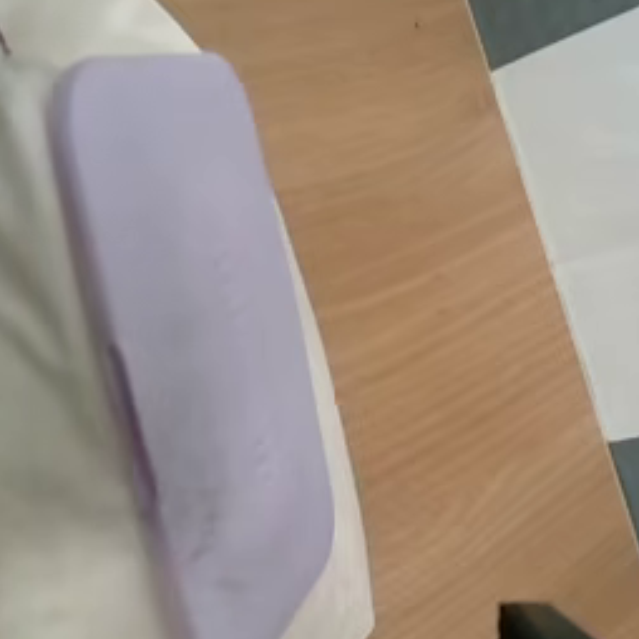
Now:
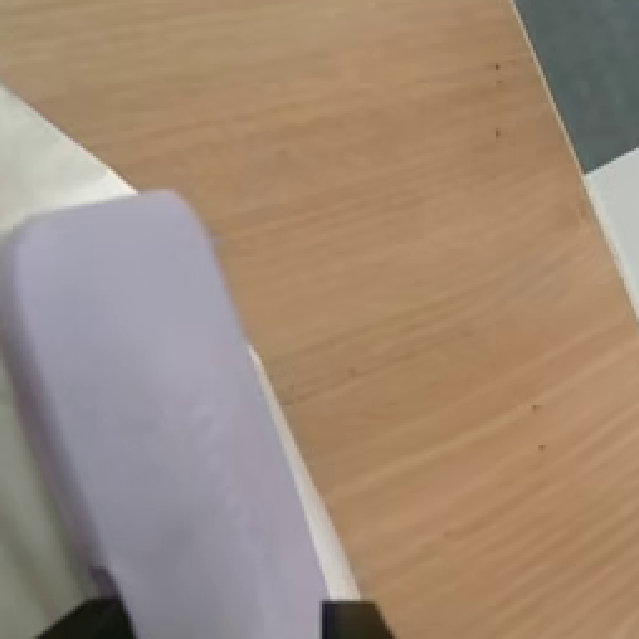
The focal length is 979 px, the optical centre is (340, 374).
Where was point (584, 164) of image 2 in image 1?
[492, 61]
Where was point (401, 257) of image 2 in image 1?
[327, 130]
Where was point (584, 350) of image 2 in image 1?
[482, 230]
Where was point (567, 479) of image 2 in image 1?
[461, 341]
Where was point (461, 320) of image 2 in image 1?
[377, 193]
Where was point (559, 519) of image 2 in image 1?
[453, 376]
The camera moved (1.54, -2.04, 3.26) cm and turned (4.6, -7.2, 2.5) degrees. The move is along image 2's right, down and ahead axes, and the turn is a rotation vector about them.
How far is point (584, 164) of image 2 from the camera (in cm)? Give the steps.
Same point in image 1: (492, 61)
Lens distortion: small
Corrected for the turn = (492, 61) rotated by (-4.6, 7.2, -2.5) degrees = (604, 130)
Disparity in y = 130 - 164 = -34 px
Pixels from centre = 130 - 374 = -244 px
Depth = (focal length * move down - pixels from centre * move ahead) / disparity = (979 * (-2.04) - (-244) * 3.26) / (-34) = (-1997.16 - (-795.44)) / (-34) = -1201.72 / (-34) = 35.3 cm
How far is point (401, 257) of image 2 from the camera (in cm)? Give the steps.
Same point in image 1: (327, 130)
Lens distortion: small
Corrected for the turn = (327, 130) rotated by (-4.6, 7.2, -2.5) degrees = (441, 209)
Disparity in y = 209 - 257 = -48 px
Pixels from centre = 209 - 374 = -165 px
Depth = (focal length * move down - pixels from centre * move ahead) / disparity = (979 * (-2.04) - (-165) * 3.26) / (-48) = (-1997.16 - (-537.9)) / (-48) = -1459.26 / (-48) = 30.4 cm
